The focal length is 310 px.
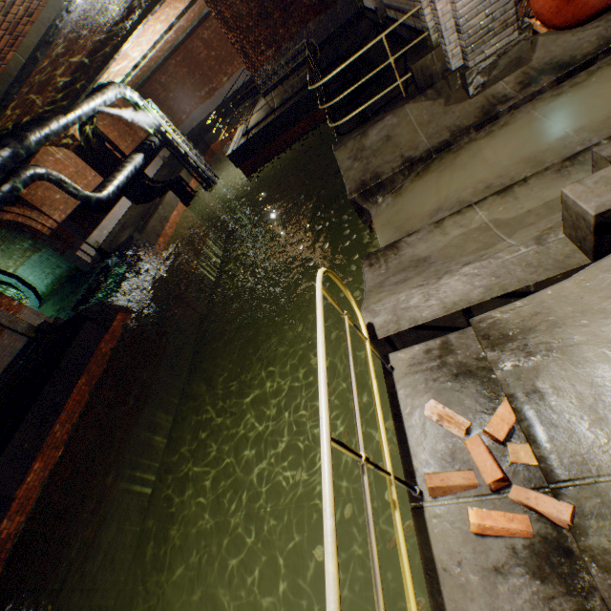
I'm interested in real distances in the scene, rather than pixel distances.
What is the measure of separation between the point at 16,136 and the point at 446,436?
40.9ft

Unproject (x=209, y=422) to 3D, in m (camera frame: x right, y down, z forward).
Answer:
(-3.57, 4.35, 11.37)

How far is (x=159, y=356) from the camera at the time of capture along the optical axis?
12180 mm

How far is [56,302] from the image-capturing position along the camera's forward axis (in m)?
15.7

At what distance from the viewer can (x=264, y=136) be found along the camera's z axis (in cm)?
1288

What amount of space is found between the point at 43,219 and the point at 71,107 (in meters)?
5.03

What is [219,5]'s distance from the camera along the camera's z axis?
11.6 m

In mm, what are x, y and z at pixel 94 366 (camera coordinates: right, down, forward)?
(-6895, 1977, 9961)

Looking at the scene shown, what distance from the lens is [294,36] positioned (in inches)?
485

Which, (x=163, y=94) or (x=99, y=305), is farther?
(x=163, y=94)

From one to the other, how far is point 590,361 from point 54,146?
1992 centimetres

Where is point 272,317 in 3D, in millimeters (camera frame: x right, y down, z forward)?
(-1482, 537, 13750)

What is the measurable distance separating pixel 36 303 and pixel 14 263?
2534mm

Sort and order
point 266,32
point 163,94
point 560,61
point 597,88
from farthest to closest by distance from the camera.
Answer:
point 163,94, point 266,32, point 560,61, point 597,88

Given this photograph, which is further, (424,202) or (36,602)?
(36,602)

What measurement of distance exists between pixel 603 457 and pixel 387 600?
6.44 meters

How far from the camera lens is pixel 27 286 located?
1533 centimetres

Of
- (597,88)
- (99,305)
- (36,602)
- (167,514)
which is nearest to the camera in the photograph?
(597,88)

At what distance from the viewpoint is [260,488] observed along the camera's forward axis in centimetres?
892

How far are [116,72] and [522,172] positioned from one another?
15.9 m

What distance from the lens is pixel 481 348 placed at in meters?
2.50

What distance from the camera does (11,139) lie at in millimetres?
8406

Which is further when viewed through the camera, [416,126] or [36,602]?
[36,602]
